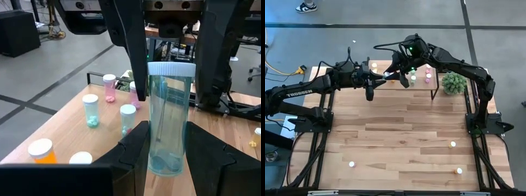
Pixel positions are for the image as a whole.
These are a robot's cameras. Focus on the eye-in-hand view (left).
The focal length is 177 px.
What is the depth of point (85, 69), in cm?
257.4
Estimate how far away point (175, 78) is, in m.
0.09
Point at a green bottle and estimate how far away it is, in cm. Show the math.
Position in the image: (167, 117)
Edge pixels: (171, 62), (171, 175)
Span in pixels = 175 - 62 = 113 px
Real span ≈ 6.5 cm
Distance from the camera = focal length × real span / span in pixels = 177 × 6.5 / 113 = 10.2 cm
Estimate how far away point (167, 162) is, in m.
0.10
